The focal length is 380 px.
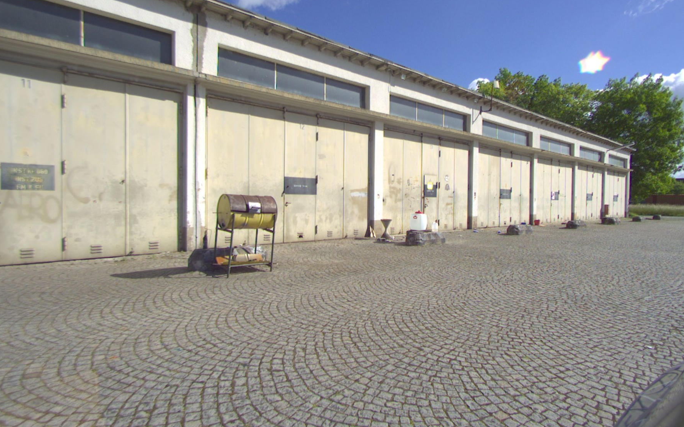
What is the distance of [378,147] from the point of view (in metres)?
12.6

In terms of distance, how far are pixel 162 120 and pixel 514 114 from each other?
53.2 feet

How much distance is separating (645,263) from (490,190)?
924 centimetres

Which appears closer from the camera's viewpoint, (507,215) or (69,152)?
(69,152)

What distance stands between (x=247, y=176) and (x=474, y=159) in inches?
414

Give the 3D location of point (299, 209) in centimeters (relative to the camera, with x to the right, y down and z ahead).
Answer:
(-119, -11, 1088)

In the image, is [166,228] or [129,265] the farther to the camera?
[166,228]

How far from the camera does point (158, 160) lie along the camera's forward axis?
847cm

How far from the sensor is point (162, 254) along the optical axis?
8.31 m

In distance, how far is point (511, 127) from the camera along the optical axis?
1865cm

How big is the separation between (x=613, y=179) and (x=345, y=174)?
26.7 metres

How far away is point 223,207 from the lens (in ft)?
21.4

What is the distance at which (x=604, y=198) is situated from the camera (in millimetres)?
27859

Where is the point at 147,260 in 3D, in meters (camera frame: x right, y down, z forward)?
(-3.84, 0.90, 7.60)

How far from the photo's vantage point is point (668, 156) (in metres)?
33.0

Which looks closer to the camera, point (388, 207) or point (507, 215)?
point (388, 207)

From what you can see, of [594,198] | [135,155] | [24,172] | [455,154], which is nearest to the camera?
[24,172]

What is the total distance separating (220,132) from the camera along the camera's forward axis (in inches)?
366

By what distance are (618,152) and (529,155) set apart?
1517 centimetres

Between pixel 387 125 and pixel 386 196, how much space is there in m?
2.31

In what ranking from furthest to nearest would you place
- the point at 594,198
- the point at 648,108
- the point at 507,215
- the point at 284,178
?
the point at 648,108
the point at 594,198
the point at 507,215
the point at 284,178

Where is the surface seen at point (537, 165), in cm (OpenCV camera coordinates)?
(1043, -245, 2028)

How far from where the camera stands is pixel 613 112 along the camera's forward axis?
3318cm
